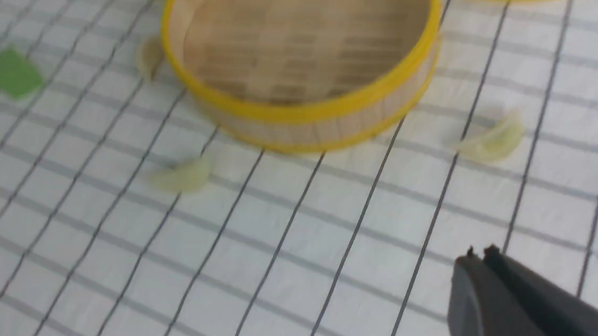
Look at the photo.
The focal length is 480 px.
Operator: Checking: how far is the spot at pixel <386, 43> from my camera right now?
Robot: 0.385 m from the camera.
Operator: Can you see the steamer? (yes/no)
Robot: Yes.
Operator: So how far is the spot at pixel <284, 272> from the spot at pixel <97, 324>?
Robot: About 0.149 m, straight-line.
